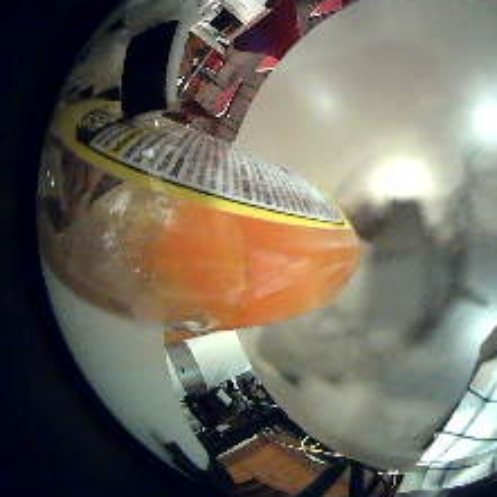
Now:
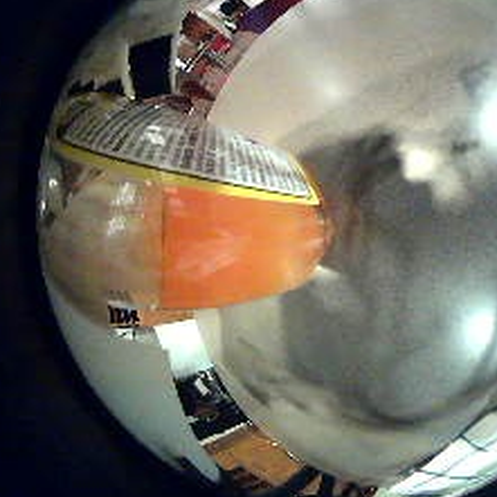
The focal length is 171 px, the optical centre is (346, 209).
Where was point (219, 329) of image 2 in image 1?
[268, 330]
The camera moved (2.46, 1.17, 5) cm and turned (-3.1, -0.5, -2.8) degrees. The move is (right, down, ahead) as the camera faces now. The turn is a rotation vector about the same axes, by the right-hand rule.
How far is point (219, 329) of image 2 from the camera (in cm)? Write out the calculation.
Match in image 1: (268, 330)
Lens distortion: too large to triangulate
Estimated depth ≈ 10.9 cm
